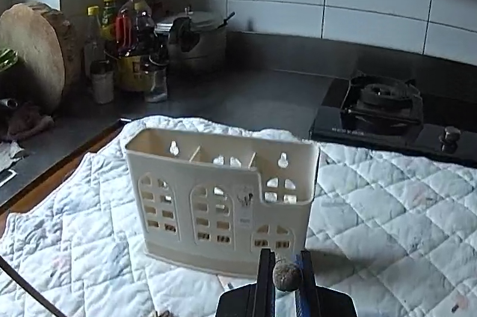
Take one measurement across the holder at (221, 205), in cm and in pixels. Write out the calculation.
Actual size ≈ 15.4 cm
Opposite edges: (211, 272), (223, 135)
Size in pixels = sqrt((223 - 211)^2 + (272 - 135)^2) = 138 px
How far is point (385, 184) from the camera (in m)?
0.581
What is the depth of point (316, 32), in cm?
113.0
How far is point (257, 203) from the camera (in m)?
0.351
